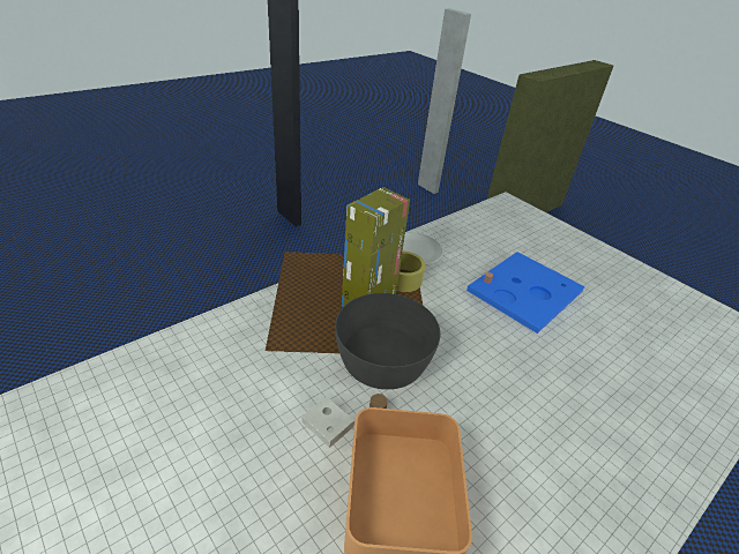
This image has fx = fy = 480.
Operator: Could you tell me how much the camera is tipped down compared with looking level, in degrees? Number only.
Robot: 38
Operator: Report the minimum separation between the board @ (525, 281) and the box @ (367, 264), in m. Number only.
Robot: 0.17
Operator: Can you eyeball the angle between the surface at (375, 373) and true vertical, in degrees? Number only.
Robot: 9
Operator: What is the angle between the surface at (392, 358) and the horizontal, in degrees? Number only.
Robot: 0
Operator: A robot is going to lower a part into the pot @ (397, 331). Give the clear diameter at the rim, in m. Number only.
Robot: 0.19
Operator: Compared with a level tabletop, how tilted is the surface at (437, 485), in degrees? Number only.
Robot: 0
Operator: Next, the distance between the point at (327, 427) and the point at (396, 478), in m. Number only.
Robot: 0.13
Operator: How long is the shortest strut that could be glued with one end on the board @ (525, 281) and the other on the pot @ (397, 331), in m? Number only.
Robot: 0.20
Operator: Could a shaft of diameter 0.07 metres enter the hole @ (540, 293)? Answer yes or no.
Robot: No.
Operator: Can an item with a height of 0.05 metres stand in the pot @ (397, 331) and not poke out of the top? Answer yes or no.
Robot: Yes.
